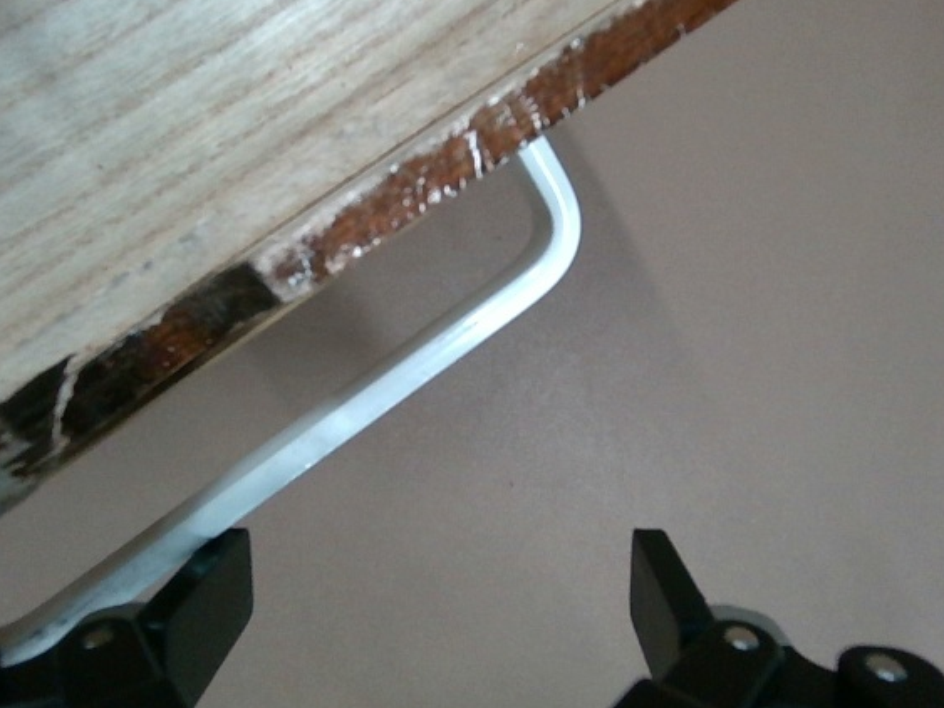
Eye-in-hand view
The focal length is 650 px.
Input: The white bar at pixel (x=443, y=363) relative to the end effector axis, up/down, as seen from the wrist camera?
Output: 2.1 inches up
